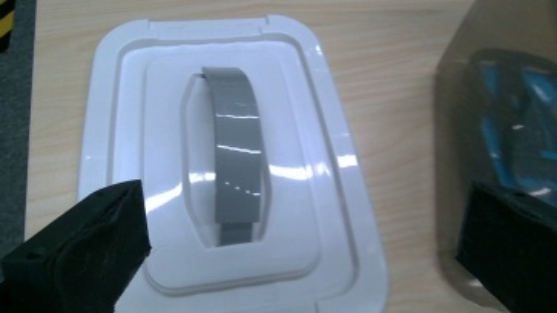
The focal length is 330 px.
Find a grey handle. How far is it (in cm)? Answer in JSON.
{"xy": [232, 155], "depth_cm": 17.1}
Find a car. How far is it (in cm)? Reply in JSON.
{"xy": [533, 138], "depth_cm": 17.5}
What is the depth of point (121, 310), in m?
0.169
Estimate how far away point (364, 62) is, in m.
0.268
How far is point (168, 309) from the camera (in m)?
0.171
